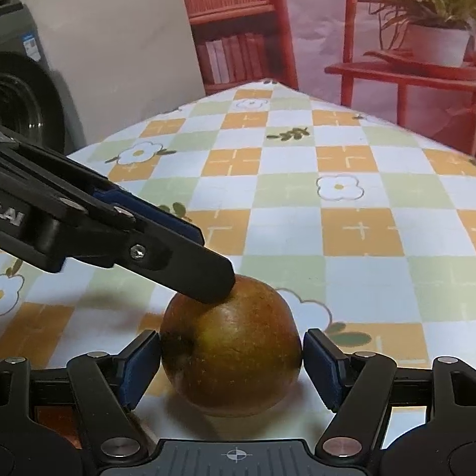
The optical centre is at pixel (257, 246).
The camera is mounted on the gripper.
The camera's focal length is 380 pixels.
Can you work out the 3D position of the apple relative to the camera? Please use x right, y forward, z up and give the numbers in cm.
Answer:
[0.0, 12.2, -3.4]
